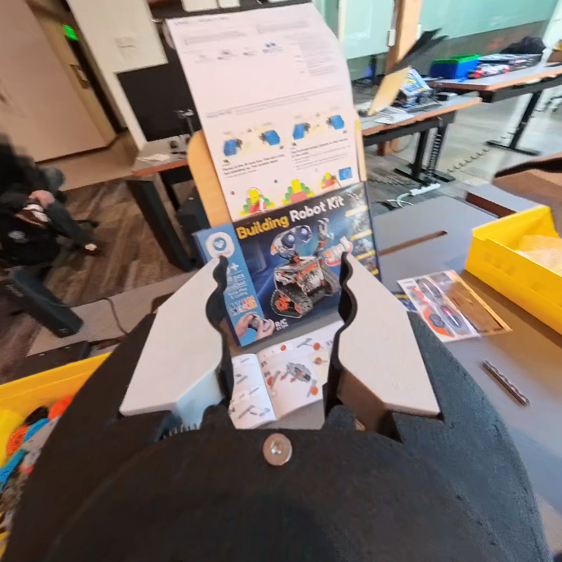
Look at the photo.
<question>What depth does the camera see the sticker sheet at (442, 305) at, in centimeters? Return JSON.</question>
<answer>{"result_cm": 49.0}</answer>
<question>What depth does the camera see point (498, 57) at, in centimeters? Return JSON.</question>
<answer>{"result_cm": 206.4}</answer>
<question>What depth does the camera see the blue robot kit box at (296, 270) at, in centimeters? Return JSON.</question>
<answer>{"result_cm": 45.4}</answer>
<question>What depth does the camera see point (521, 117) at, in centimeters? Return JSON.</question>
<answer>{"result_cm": 237.2}</answer>
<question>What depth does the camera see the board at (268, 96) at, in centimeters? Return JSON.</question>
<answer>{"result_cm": 42.6}</answer>
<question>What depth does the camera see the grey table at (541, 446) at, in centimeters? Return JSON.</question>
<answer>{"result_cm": 31.5}</answer>
